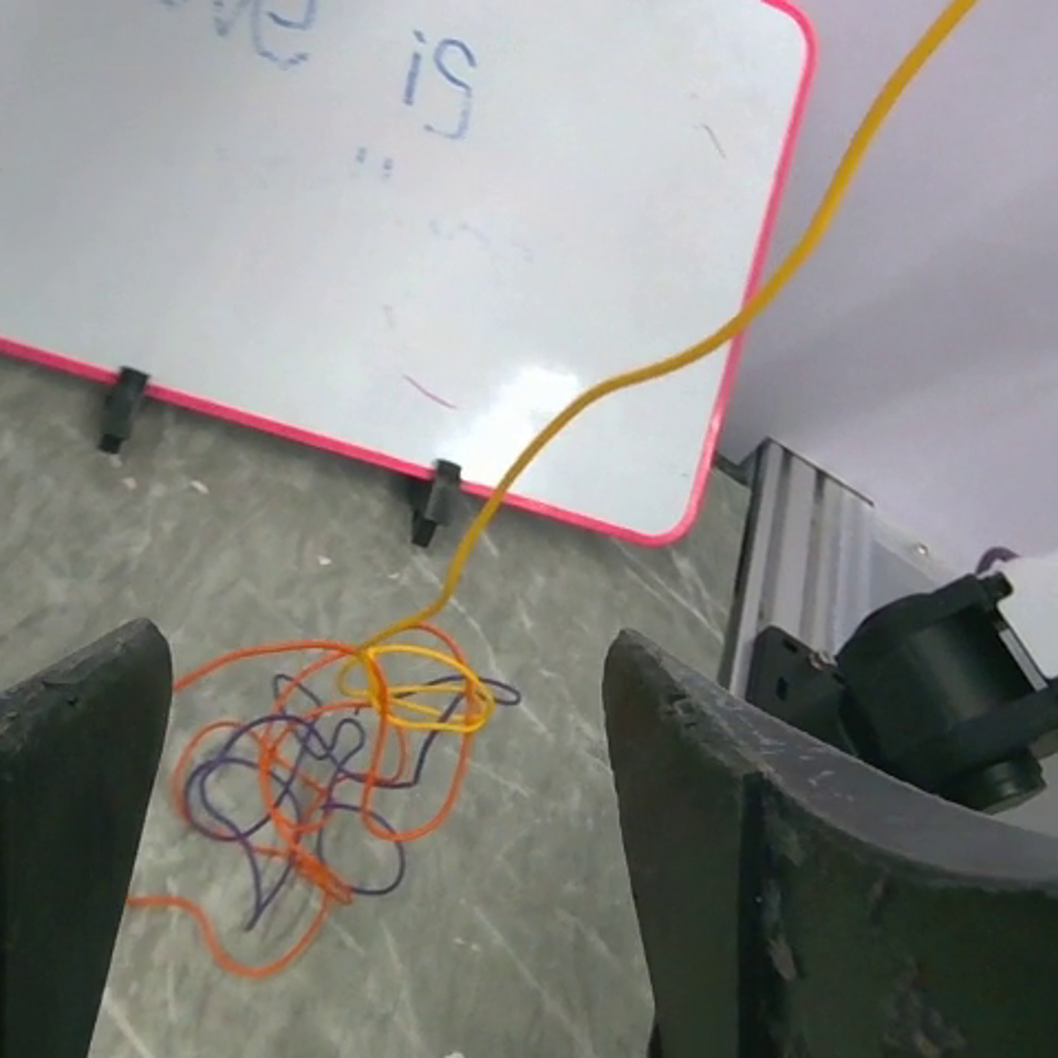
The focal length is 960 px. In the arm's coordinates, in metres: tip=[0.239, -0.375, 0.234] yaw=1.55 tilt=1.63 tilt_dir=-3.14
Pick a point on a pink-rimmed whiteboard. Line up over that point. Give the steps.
Pink-rimmed whiteboard: pixel (382, 214)
Going straight down, the gripper lands at: (127, 1025)
Error right in the image ≈ 0.026 m
Error up in the image ≈ 0.331 m
Image right, in the arm's axes = (cos(yaw), sin(yaw)) = (cos(1.55), sin(1.55)) = (0.021, 1.000)
Image up, in the arm's axes = (-sin(yaw), cos(yaw)) = (-1.000, 0.021)
Move = error right · image right + error up · image up = 0.026 · (0.021, 1.000) + 0.331 · (-1.000, 0.021) = (-0.330, 0.033) m
Goal = tip + move = (0.239, -0.375) + (-0.330, 0.033) = (-0.091, -0.342) m
Distance to move = √((-0.330)² + 0.033²) = 0.332 m
Lined up before moving (within 0.02 m)? 0.332 ≥ 0.02, so no
